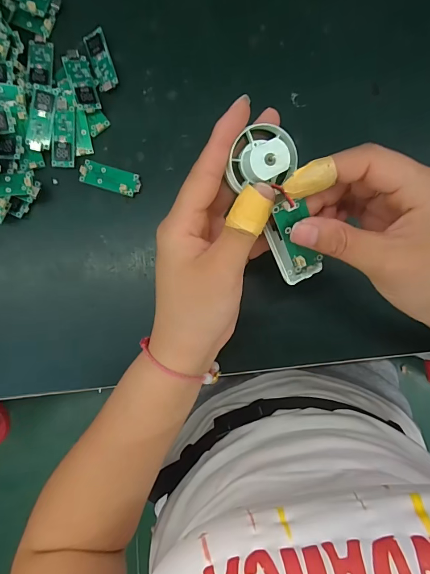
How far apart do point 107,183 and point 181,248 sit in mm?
137

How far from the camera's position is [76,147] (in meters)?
0.290

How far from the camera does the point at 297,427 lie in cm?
31.7

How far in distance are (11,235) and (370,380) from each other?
411mm

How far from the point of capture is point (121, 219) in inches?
11.53

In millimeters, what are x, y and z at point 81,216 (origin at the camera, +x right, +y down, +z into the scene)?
(-112, -59, 295)

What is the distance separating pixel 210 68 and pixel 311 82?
86 millimetres

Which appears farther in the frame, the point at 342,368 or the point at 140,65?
the point at 342,368

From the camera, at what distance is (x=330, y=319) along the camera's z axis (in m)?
0.290

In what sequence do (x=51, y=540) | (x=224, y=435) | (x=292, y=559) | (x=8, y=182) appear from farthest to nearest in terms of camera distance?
(x=224, y=435), (x=8, y=182), (x=51, y=540), (x=292, y=559)

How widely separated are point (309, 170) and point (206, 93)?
0.171m

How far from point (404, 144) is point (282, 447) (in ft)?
0.906

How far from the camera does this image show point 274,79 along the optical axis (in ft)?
0.978

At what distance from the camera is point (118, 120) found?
0.969 feet

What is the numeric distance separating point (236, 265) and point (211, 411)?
0.808 ft

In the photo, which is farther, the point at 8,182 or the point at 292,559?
the point at 8,182

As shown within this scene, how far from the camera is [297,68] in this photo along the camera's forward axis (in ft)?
0.980

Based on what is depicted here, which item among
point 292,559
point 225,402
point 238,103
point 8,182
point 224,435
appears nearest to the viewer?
point 292,559

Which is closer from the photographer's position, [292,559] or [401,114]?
[292,559]

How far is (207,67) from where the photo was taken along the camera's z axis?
0.295 m

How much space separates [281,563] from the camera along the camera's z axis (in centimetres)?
15.4

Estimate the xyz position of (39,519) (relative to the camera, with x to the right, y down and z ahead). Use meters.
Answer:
(-0.129, 0.171, 0.258)

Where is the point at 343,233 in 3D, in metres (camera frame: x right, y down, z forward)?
(0.066, -0.027, 0.181)
